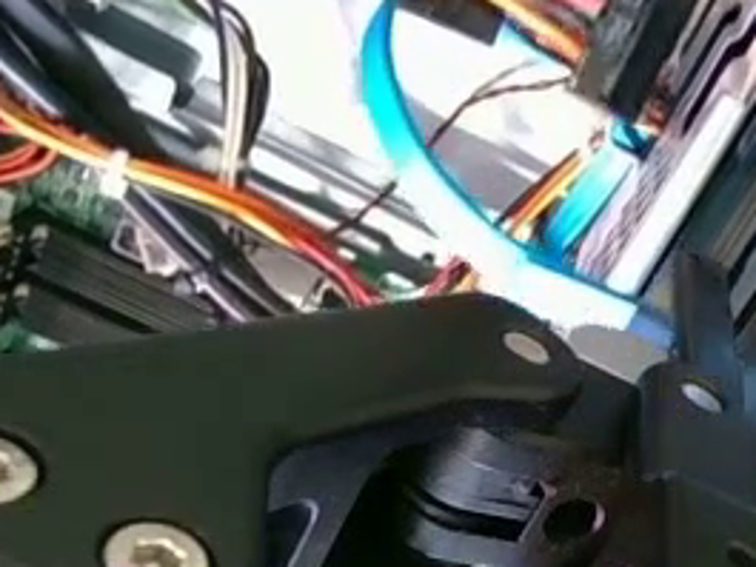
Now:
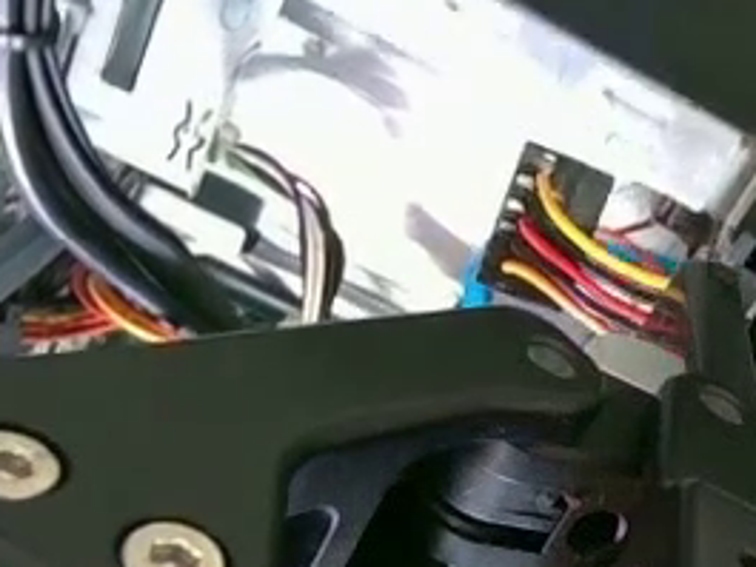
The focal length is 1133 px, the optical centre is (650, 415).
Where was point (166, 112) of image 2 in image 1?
out of view
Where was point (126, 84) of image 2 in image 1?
out of view
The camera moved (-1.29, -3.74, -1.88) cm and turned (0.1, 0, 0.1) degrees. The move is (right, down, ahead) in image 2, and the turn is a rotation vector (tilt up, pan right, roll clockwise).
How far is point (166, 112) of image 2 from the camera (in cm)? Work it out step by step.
Match in image 1: out of view, so can't triangulate
Depth ≈ 25.8 cm
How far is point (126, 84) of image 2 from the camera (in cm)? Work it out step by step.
Match in image 1: out of view, so can't triangulate
Depth ≈ 25.4 cm
